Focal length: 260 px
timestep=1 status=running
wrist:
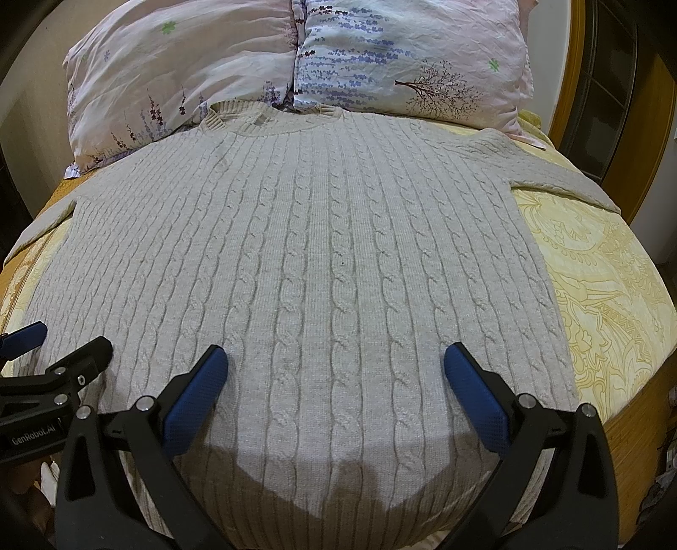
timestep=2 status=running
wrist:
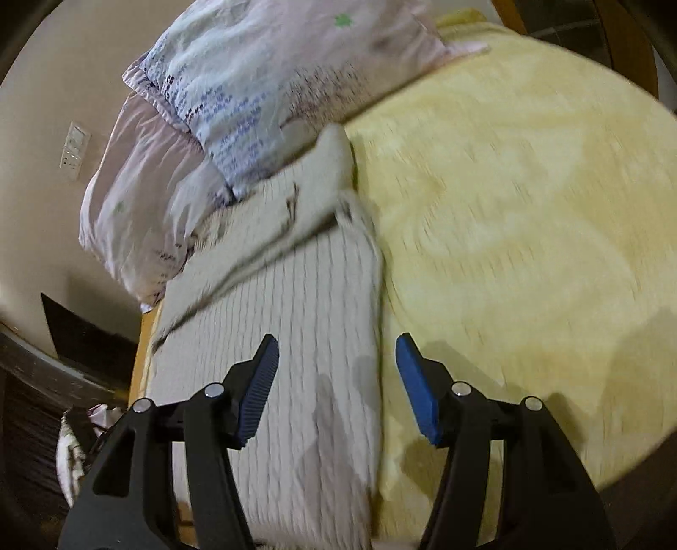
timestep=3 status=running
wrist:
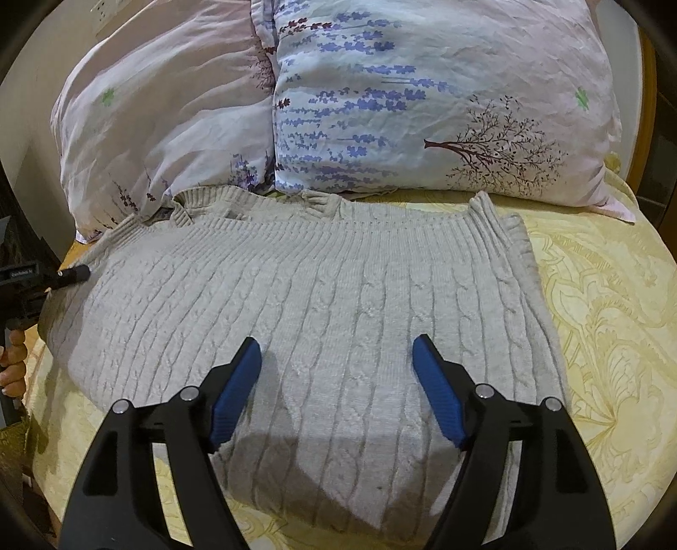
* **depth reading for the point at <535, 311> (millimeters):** 107
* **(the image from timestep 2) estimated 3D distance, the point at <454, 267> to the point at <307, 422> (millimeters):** 131
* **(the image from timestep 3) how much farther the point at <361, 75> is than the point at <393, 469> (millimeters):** 84
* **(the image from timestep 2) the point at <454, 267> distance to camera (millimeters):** 140
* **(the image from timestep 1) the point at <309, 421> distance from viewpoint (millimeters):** 96
